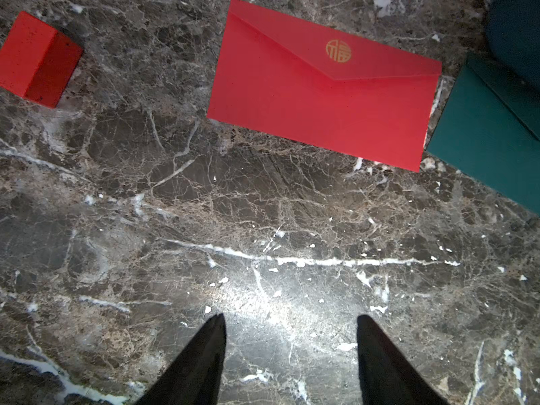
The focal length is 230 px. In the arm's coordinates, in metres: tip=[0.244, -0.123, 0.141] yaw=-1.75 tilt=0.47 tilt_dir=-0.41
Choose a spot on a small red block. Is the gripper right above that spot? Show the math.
Small red block: at (34, 59)
Where the gripper would land: (270, 249)
Error right in the picture ≈ -0.187 m
Error up in the picture ≈ 0.152 m
Picture right, in the arm's axes = (cos(yaw), sin(yaw)) = (cos(-1.75), sin(-1.75)) = (-0.178, -0.984)
Picture up, in the arm's axes = (-sin(yaw), cos(yaw)) = (0.984, -0.178)
Move = error right × picture right + error up × picture up = -0.187 × (-0.178, -0.984) + 0.152 × (0.984, -0.178) = (0.183, 0.157) m
New position = tip + move = (0.244, -0.123) + (0.183, 0.157) = (0.427, 0.034) m
Distance to move = √(0.183² + 0.157²) = 0.241 m
Lined up (within 0.02 m)? 0.241 ≥ 0.02, so no
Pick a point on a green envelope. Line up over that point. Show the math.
Green envelope: at (514, 164)
Where the gripper would land: (270, 249)
Error right in the picture ≈ 0.265 m
Error up in the picture ≈ 0.081 m
Picture right, in the arm's axes = (cos(yaw), sin(yaw)) = (cos(-1.75), sin(-1.75)) = (-0.178, -0.984)
Picture up, in the arm's axes = (-sin(yaw), cos(yaw)) = (0.984, -0.178)
Move = error right × picture right + error up × picture up = 0.265 × (-0.178, -0.984) + 0.081 × (0.984, -0.178) = (0.033, -0.275) m
New position = tip + move = (0.244, -0.123) + (0.033, -0.275) = (0.277, -0.398) m
Distance to move = √(0.033² + (-0.275)²) = 0.277 m
Lined up to begin with (within 0.02 m)? 0.277 ≥ 0.02, so no
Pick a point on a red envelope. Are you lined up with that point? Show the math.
Red envelope: at (317, 101)
Where the gripper would land: (270, 249)
Error right in the picture ≈ 0.047 m
Error up in the picture ≈ 0.138 m
Picture right, in the arm's axes = (cos(yaw), sin(yaw)) = (cos(-1.75), sin(-1.75)) = (-0.178, -0.984)
Picture up, in the arm's axes = (-sin(yaw), cos(yaw)) = (0.984, -0.178)
Move = error right × picture right + error up × picture up = 0.047 × (-0.178, -0.984) + 0.138 × (0.984, -0.178) = (0.127, -0.071) m
New position = tip + move = (0.244, -0.123) + (0.127, -0.071) = (0.371, -0.194) m
Distance to move = √(0.127² + (-0.071)²) = 0.145 m
Lined up (within 0.02 m)? 0.145 ≥ 0.02, so no
